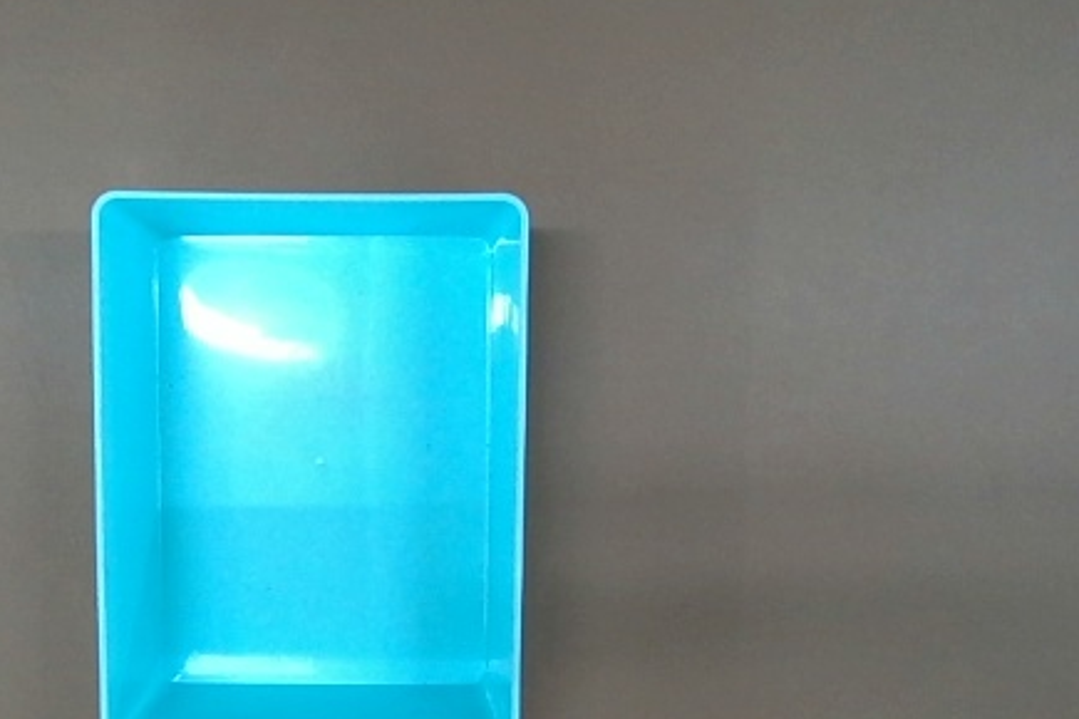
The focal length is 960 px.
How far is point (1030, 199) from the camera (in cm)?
63.6
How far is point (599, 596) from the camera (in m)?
0.654
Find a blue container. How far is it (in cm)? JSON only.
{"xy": [311, 358], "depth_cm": 63.5}
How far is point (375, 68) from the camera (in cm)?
62.1
